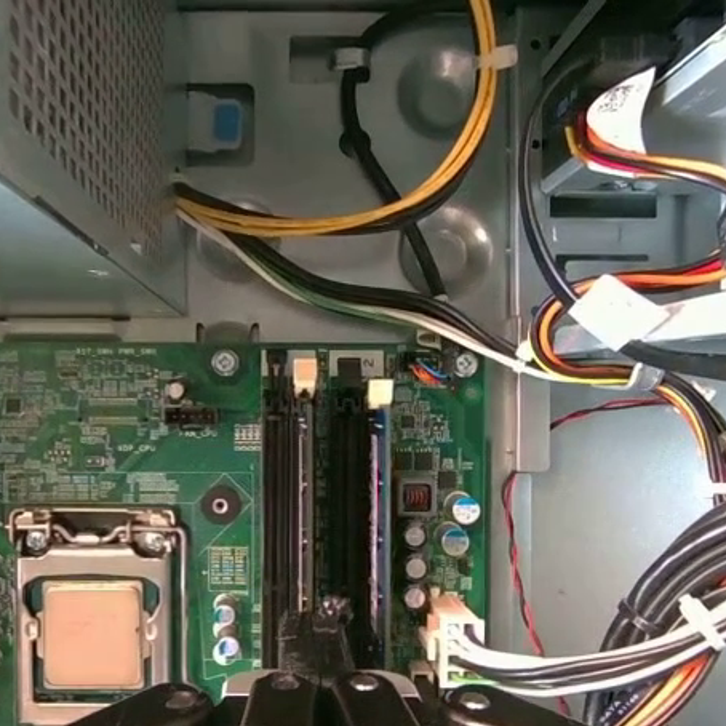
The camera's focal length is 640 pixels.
Question: The processor socket located at (95,632) less wide than 2 inches? (yes/no)
Answer: Yes

Question: Estimate how far from the lens the processor socket located at (95,632) is. (Unit: inches) Just the number.
Answer: 7.3

